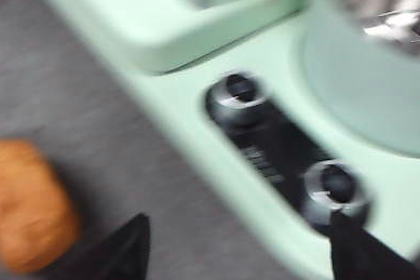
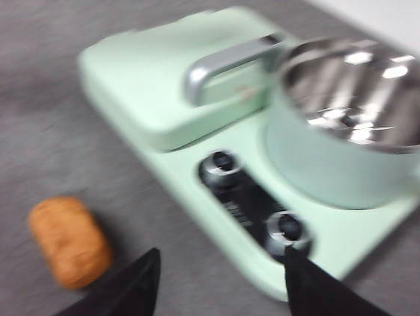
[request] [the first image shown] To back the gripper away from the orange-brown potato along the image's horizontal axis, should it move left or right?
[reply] right
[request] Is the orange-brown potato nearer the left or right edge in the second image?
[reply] left
